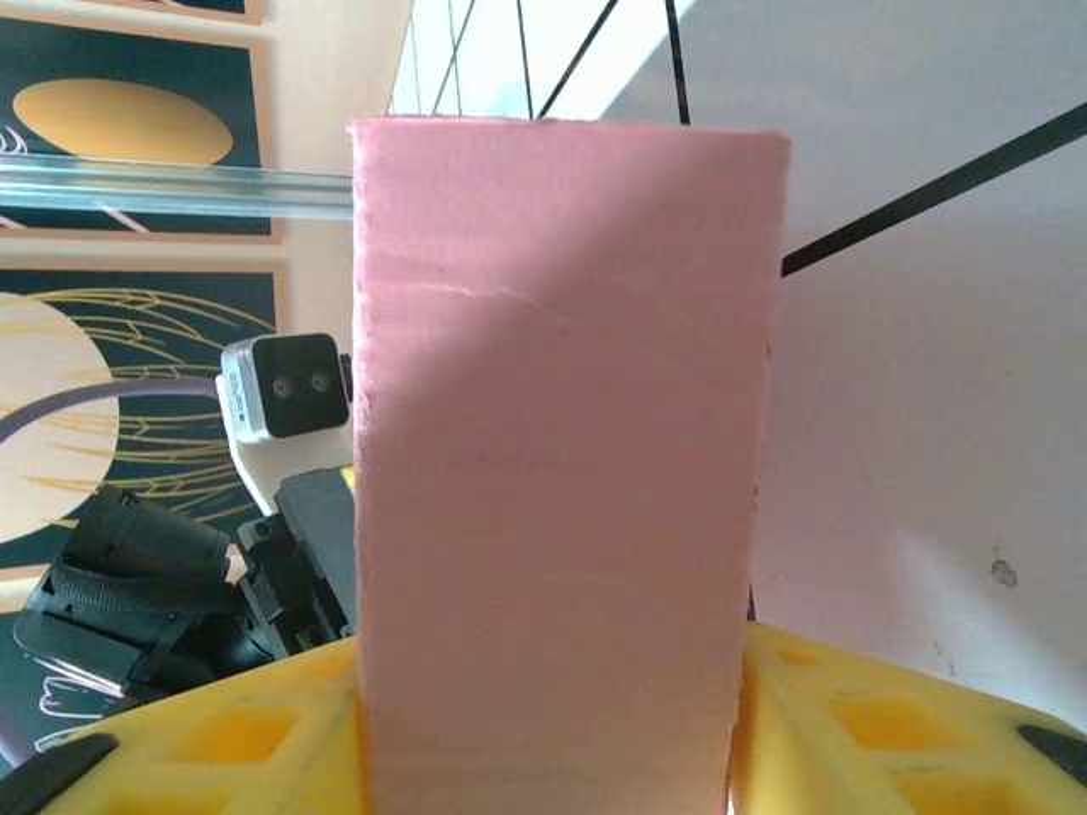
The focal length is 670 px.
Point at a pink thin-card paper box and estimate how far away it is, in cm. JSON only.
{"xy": [559, 444], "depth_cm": 6.8}
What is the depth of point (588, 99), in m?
0.217
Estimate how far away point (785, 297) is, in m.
0.137
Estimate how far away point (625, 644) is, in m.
0.072
